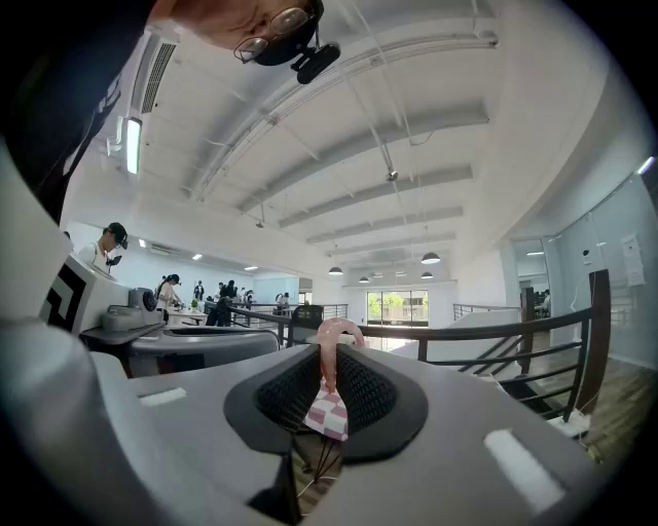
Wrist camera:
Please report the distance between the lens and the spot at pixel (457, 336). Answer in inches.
29.8 inches
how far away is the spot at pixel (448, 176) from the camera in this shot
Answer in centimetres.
247.0 centimetres
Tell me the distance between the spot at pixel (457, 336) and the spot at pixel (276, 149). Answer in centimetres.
326.0 centimetres
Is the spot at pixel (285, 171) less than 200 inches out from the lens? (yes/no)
yes
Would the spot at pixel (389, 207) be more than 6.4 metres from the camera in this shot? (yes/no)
no
